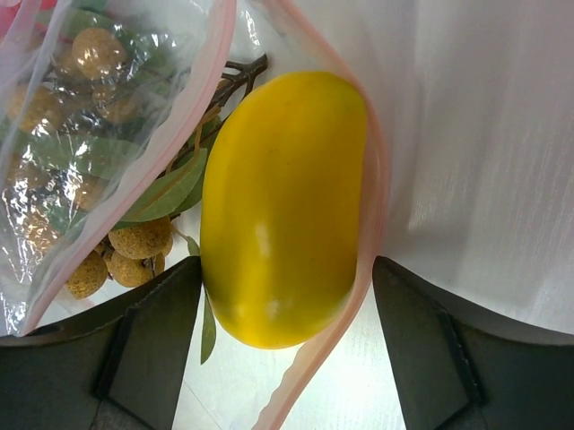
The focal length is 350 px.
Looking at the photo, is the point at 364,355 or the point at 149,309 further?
the point at 364,355

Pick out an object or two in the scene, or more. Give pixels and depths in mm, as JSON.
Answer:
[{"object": "smooth yellow plastic fruit", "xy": [283, 206], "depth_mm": 107}]

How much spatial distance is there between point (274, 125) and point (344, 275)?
56 millimetres

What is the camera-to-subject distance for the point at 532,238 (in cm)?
11.9

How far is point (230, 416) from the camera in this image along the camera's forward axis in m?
0.284

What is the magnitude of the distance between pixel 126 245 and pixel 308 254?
0.100m

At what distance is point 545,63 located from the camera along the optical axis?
10.0cm

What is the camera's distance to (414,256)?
0.145 metres

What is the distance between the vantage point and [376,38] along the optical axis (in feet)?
0.399

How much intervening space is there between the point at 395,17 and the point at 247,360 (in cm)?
21.5

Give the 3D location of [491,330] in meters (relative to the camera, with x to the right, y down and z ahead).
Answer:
(0.041, 0.023, 0.072)

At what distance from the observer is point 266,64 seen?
0.147 meters

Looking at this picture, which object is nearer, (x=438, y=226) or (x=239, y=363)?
(x=438, y=226)

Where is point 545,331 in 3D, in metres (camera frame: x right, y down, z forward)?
(0.052, 0.023, 0.070)

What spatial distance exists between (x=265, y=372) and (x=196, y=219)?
0.112 meters

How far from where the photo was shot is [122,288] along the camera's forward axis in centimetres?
28.8

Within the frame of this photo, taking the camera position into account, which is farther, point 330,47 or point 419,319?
point 330,47

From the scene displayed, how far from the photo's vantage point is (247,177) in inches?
4.24
